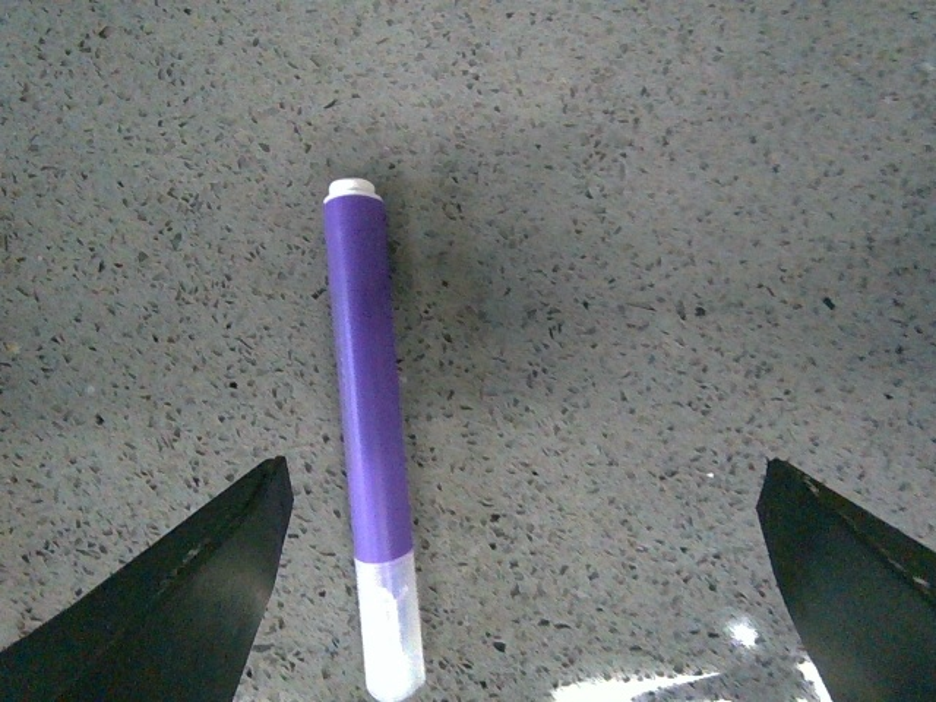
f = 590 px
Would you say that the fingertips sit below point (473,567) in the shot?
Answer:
No.
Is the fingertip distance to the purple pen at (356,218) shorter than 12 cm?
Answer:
Yes.
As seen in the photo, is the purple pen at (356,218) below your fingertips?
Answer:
No.
